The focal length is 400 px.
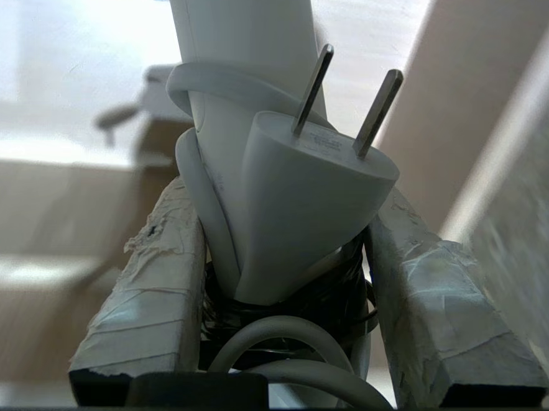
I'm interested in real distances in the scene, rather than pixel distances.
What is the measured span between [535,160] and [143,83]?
292 millimetres

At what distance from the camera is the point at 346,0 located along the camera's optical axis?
270 millimetres

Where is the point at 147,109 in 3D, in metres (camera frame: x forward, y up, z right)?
(0.280, 0.068, -0.091)

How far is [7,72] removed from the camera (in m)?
0.246

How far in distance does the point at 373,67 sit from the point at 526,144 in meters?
0.132

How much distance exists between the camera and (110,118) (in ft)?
0.912

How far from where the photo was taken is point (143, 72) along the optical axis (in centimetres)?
26.5

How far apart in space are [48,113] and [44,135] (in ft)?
0.056

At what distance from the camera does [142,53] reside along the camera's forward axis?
0.848 ft

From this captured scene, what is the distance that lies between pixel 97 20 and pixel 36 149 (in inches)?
3.96

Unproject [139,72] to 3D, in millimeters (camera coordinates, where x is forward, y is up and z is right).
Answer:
(265, 90, -91)

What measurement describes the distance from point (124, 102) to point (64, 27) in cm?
5.7

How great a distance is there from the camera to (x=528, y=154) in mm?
317

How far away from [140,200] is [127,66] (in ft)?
0.313

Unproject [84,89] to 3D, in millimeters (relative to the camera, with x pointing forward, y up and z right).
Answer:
(263, 78, -129)

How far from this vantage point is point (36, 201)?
10.82 inches

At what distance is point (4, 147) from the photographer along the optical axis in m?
0.268

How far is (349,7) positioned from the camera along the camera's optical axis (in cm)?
27.4
